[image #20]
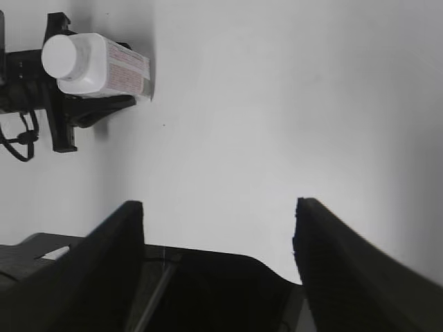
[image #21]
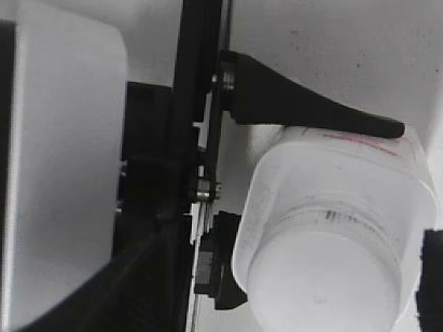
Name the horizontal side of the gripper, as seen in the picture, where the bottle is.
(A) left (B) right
B
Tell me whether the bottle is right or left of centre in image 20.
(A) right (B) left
B
